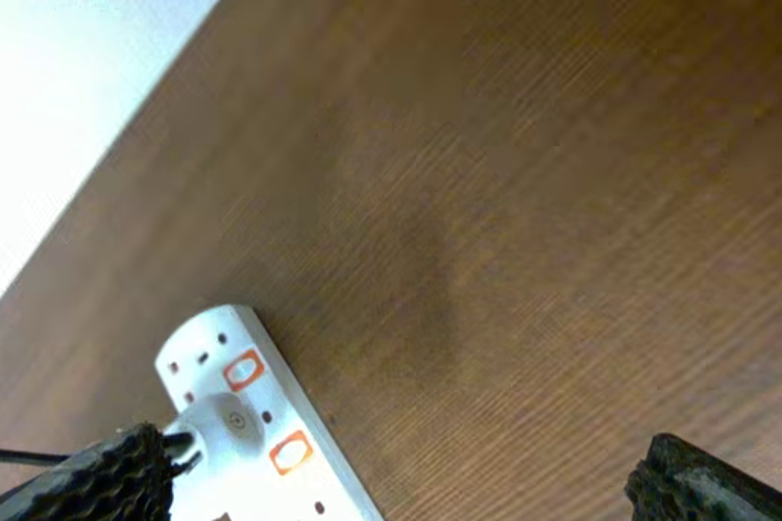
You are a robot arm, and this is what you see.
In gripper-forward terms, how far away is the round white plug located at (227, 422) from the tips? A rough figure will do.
12 cm

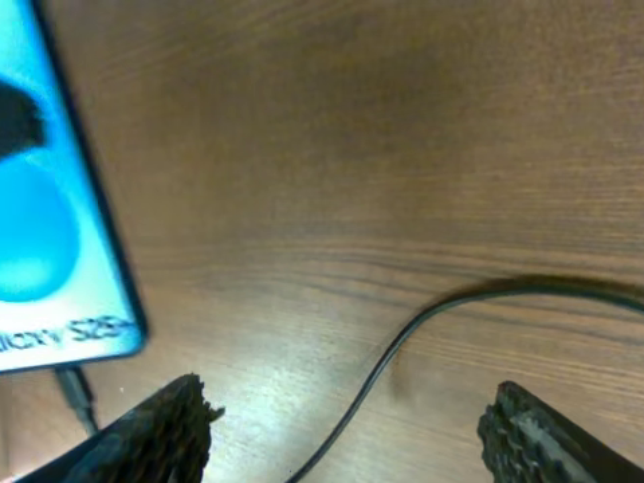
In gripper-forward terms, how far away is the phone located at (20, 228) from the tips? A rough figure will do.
6 cm

